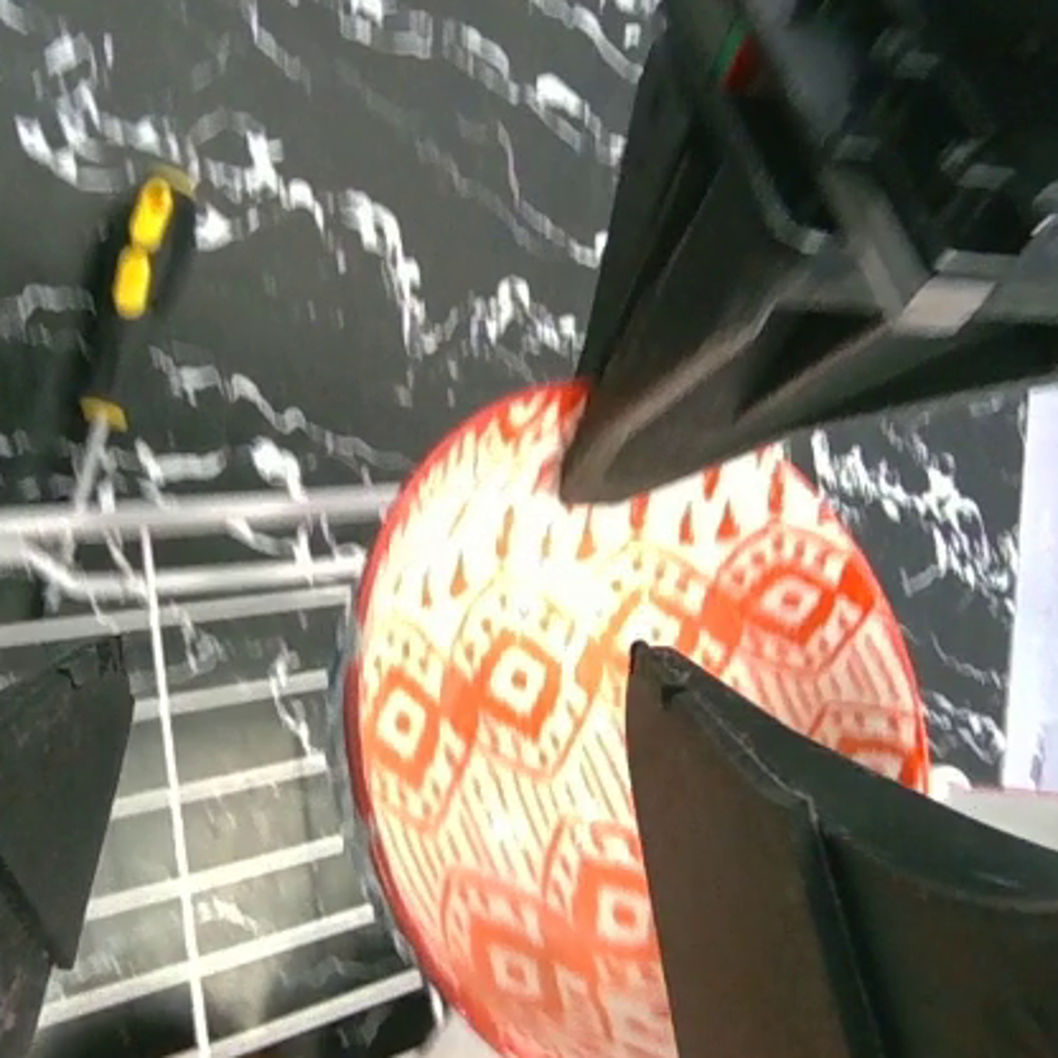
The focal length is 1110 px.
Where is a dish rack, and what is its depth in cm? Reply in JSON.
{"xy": [212, 576], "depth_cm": 38.5}
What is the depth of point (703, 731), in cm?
10.6
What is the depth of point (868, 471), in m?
0.611
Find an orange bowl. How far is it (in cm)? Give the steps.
Position in the image: (517, 586)
Endpoints: (420, 961), (791, 466)
Span in pixels = √((791 - 420)² + (961 - 466)²) = 619 px
True span ≈ 11.1 cm
Distance from the camera = focal length · true span / span in pixels = 1110 · 11.1 / 619 = 19.9 cm
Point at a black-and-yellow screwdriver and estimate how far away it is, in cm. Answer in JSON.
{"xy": [143, 258], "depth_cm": 35.3}
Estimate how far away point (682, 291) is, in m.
0.157
